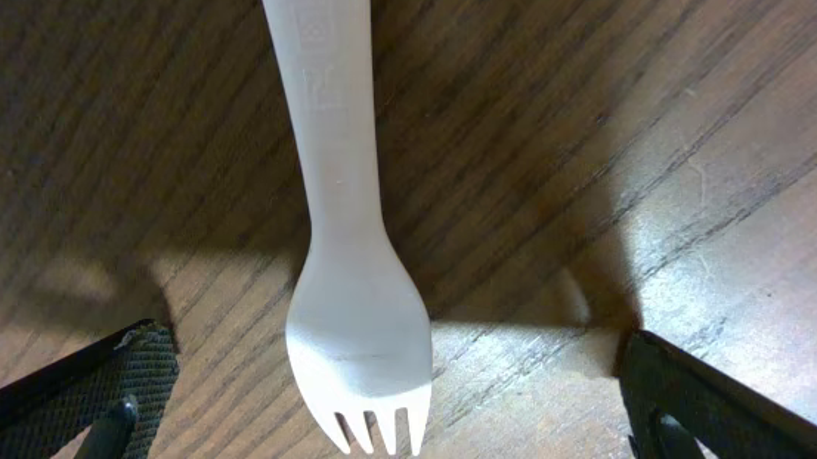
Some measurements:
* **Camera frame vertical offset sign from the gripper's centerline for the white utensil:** Up.
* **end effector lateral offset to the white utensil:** 0.6 cm left.
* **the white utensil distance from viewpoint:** 8.3 cm.
